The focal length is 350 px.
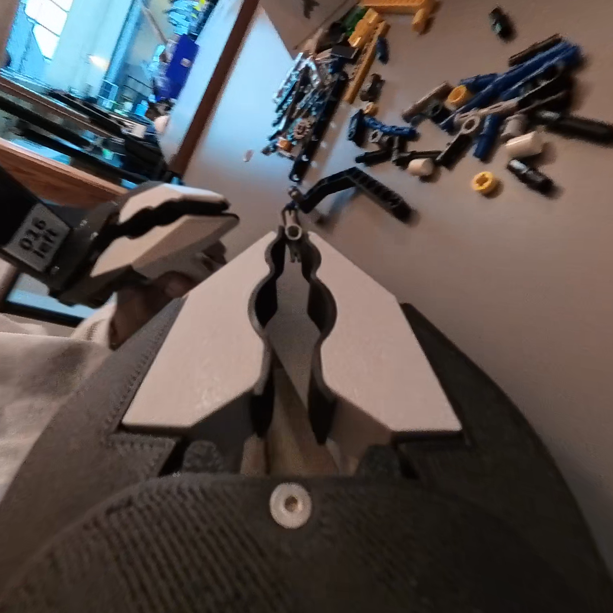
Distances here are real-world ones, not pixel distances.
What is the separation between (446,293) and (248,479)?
10.0 centimetres

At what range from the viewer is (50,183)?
1630mm

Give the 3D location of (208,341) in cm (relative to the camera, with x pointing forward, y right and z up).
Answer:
(8.2, -2.3, -0.7)

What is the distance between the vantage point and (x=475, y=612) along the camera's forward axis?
0.152 ft

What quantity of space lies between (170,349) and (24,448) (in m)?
0.216

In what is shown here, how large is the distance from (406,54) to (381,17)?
0.219 feet

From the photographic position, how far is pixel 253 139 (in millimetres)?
399

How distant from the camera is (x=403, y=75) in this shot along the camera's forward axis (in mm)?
186

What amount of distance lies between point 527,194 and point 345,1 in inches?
9.85

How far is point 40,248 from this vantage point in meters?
0.229

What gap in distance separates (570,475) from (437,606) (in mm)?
65

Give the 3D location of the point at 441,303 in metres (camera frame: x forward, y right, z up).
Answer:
(0.131, 0.049, 0.002)

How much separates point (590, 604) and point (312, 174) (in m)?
0.238

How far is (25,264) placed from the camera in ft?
0.736

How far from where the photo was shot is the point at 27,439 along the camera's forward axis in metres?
0.227

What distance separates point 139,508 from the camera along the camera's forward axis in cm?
5.3

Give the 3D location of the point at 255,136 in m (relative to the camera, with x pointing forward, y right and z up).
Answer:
(0.398, -0.063, 0.209)

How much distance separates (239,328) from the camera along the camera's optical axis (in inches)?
3.38
